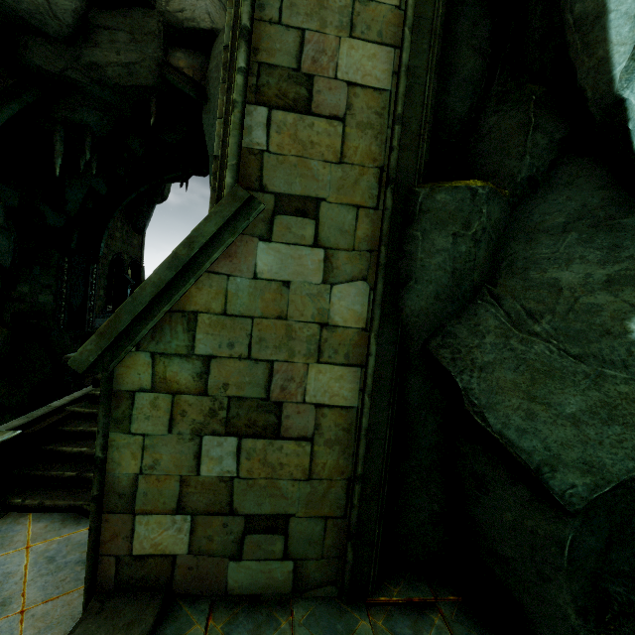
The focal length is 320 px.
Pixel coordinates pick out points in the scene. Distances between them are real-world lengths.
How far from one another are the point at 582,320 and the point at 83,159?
1843 centimetres

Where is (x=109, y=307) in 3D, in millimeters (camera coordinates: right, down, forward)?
(-20817, -1043, 31797)

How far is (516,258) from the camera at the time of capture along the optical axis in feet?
10.2

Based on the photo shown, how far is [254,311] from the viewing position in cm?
319

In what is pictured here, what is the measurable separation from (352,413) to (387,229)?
1938 mm

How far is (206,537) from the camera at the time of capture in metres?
3.24

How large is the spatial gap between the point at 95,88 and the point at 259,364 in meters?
16.2

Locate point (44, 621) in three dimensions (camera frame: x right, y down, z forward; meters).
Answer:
(-3.05, 3.39, 3.54)

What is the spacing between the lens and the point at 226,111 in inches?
124

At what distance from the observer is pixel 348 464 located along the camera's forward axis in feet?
11.1

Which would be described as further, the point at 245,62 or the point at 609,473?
the point at 245,62

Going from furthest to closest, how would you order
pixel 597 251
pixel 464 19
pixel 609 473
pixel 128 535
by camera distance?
pixel 464 19 > pixel 128 535 > pixel 597 251 > pixel 609 473

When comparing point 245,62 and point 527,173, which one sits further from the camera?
point 527,173

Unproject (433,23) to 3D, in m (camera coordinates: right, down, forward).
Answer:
(1.17, -2.98, 3.22)

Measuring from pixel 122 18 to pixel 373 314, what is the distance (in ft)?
54.6

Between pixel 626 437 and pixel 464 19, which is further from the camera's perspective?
pixel 464 19

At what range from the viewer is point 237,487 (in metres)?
3.25

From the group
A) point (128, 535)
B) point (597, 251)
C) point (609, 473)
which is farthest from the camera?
point (128, 535)

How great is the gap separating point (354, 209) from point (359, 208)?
54 mm

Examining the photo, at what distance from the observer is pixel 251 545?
3297 millimetres

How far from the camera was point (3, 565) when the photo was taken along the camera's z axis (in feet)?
13.7

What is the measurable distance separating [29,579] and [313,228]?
5593 mm

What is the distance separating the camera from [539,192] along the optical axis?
3.21 metres
